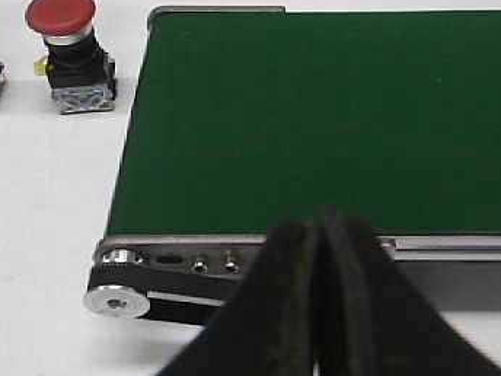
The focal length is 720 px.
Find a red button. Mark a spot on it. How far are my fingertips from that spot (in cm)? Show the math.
Where the fingertips would meet: pixel (312, 308), depth: about 11.6 cm
Red button: pixel (61, 10), depth: about 40.8 cm
Forward = object depth - fingertip depth = 40.8 - 11.6 = 29.2 cm
Right of the fingertips: about -14.3 cm
Down from the fingertips: about -8.6 cm
Distance = sqrt(forward^2 + right^2 + down^2) = sqrt(29.2^2 + (-14.3)^2 + (-8.6)^2) = 33.6 cm
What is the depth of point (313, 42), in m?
0.400
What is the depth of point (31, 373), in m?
0.346
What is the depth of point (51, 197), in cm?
41.2
